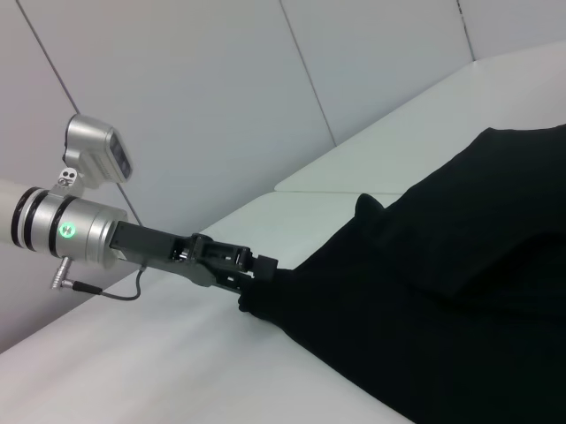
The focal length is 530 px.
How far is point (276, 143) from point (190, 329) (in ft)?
1.619

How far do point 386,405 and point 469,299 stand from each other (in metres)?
0.112

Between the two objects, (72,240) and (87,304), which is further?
(87,304)

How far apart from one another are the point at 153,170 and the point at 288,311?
0.463 metres

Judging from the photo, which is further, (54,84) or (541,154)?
(54,84)

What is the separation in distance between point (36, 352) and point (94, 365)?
151 millimetres

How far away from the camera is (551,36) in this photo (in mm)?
1025

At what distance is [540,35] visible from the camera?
3.418 feet

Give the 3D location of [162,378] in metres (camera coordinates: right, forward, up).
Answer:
(-0.113, 0.484, -0.148)

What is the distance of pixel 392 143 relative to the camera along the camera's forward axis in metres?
0.882

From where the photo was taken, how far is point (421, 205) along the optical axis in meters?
0.586

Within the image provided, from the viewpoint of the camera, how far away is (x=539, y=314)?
354 millimetres

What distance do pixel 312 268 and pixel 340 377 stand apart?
18.5 cm

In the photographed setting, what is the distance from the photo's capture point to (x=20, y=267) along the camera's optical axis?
2.578ft

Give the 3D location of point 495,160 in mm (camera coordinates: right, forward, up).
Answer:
(236, 614, 61)

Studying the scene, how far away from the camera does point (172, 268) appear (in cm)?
48.4

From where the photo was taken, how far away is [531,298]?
14.68 inches

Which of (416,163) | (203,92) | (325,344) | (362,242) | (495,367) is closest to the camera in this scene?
(495,367)

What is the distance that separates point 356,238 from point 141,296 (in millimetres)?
306

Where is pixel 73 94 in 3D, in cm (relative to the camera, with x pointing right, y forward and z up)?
(-31.6, 79.6, 17.6)

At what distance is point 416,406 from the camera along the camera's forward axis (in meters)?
0.324

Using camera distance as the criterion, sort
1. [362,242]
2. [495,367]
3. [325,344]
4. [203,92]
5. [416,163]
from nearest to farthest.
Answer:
[495,367]
[325,344]
[362,242]
[416,163]
[203,92]

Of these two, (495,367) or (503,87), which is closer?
(495,367)
